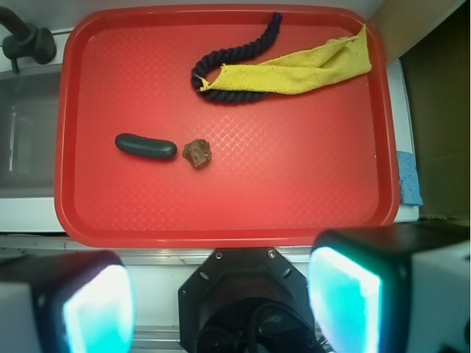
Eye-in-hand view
The longest visible dimension of the pickle is 7.2 cm.
A grasp on the pickle requires a jaw opening of about 2.2 cm.
